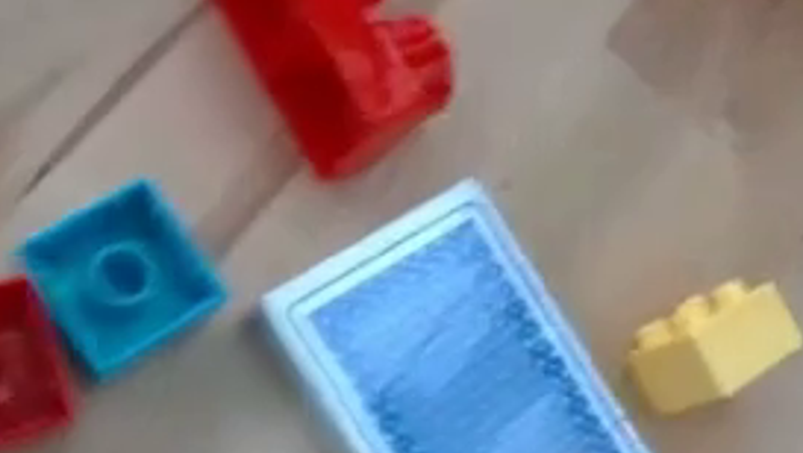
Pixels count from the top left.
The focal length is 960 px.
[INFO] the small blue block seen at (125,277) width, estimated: 1.3 inches
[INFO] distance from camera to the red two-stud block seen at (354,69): 8.6 inches
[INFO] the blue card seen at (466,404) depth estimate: 8.9 inches
